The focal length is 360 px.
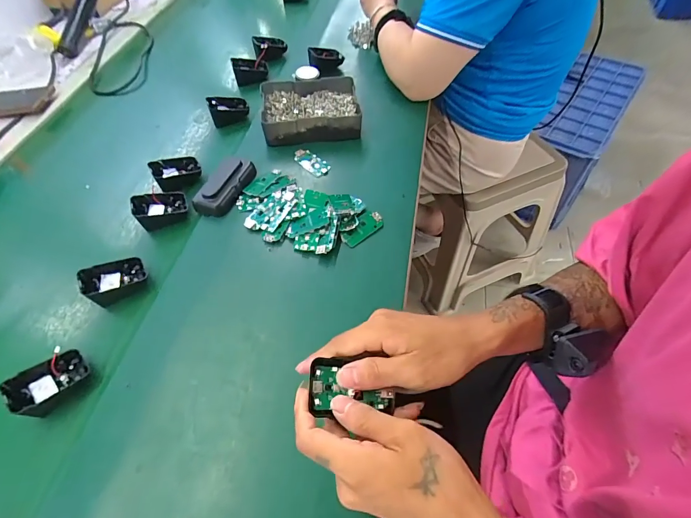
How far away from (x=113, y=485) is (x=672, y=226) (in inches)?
20.65

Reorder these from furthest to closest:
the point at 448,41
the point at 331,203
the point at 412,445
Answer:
the point at 448,41 → the point at 331,203 → the point at 412,445

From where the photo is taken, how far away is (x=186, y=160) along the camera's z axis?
0.565 metres

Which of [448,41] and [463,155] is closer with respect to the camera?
[448,41]

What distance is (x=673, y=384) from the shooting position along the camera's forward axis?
9.77 inches

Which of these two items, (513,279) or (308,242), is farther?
(513,279)

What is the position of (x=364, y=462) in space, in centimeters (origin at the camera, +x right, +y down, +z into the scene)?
(1.2, 12.8, 22.9)

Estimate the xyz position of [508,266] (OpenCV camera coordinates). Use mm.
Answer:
(501, 22, 1112)

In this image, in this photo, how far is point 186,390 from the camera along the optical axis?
14.92 inches

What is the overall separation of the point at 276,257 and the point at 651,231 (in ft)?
1.268

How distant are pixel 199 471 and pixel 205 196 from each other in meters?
0.334

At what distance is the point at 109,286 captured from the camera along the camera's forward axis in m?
0.445

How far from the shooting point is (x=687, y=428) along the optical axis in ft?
0.757

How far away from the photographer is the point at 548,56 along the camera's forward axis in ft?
2.085

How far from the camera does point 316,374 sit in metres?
0.281

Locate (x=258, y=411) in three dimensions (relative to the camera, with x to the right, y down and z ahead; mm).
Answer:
(-90, 157, 373)

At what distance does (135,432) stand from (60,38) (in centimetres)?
92.4

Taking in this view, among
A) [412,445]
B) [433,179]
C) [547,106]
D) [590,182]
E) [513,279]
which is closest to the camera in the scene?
[412,445]

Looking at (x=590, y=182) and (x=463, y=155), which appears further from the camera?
(x=590, y=182)

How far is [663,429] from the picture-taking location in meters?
0.255

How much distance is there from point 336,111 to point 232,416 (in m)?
0.484

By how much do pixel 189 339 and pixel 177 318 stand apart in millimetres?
36

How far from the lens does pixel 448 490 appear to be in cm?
22.5
